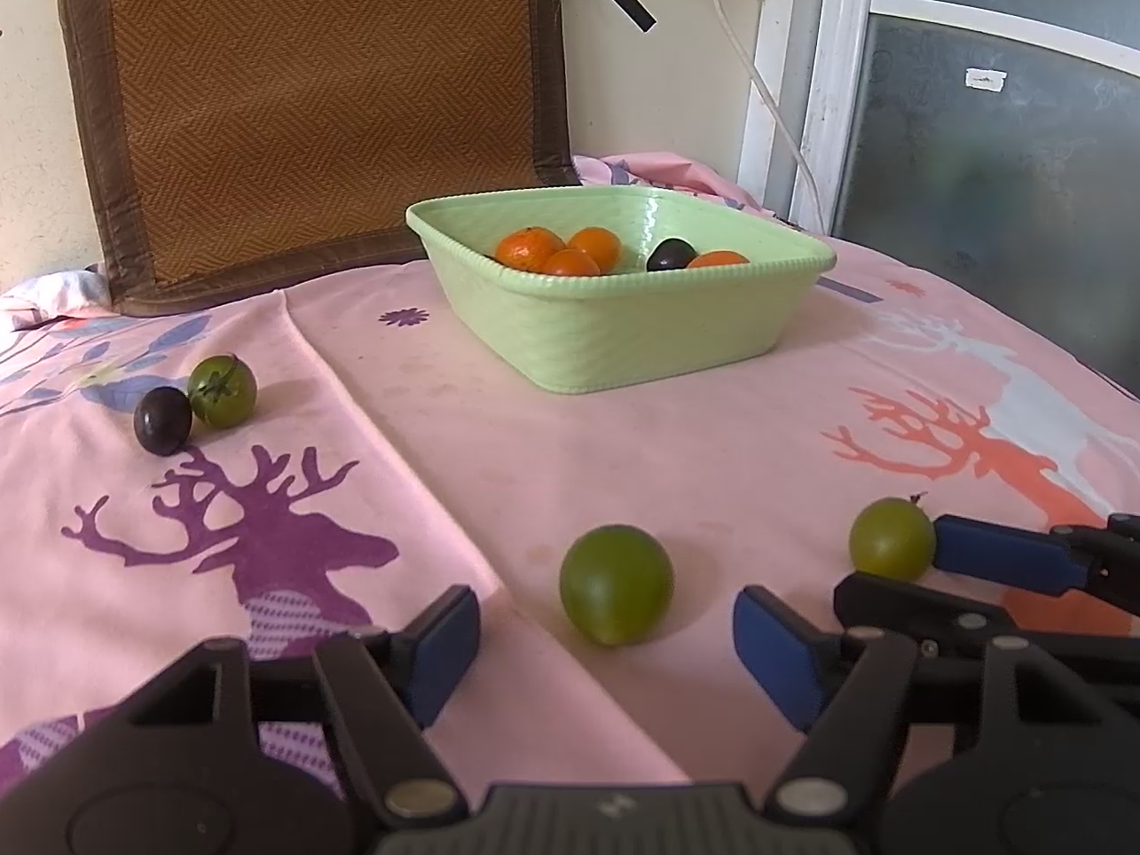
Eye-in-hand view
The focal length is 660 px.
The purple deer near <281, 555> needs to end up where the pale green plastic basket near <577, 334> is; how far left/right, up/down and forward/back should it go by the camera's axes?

Right: 8.3 cm, up: 7.2 cm, forward: 6.5 cm.

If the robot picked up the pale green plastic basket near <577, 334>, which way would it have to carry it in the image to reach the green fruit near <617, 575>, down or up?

Down.

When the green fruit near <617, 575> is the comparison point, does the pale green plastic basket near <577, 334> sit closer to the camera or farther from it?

Farther.

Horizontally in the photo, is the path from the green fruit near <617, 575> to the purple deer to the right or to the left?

Left.

